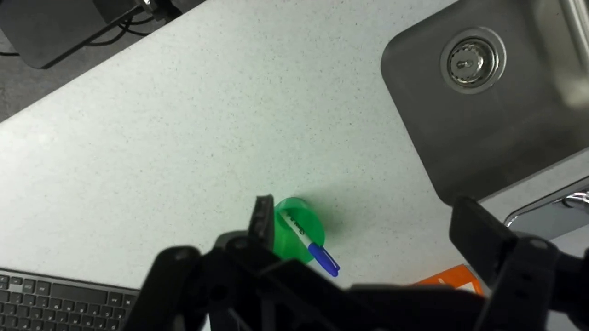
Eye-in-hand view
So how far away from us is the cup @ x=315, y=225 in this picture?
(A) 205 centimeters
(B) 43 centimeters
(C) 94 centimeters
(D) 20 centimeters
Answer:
B
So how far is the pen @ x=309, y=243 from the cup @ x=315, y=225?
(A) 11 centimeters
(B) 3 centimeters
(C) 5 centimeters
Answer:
B
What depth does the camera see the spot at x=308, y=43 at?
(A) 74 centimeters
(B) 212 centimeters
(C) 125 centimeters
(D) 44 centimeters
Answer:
D
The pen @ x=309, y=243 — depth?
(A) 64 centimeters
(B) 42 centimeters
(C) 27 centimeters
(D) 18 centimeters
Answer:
B
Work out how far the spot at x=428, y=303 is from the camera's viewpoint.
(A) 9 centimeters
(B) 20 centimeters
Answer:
A
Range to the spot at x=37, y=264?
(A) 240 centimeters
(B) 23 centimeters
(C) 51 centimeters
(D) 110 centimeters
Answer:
C
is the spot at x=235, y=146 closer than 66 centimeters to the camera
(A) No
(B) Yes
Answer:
B
